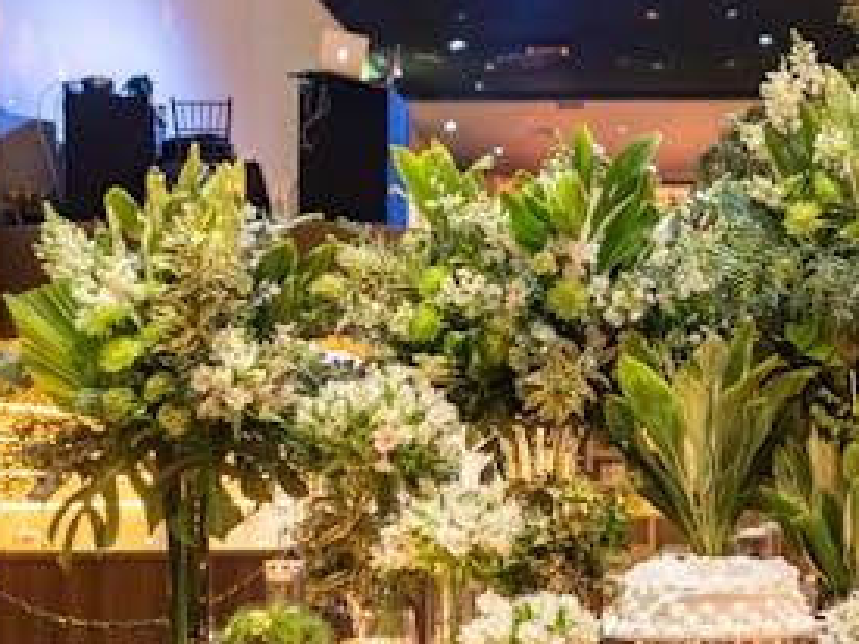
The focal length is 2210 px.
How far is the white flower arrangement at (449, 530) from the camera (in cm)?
456.2
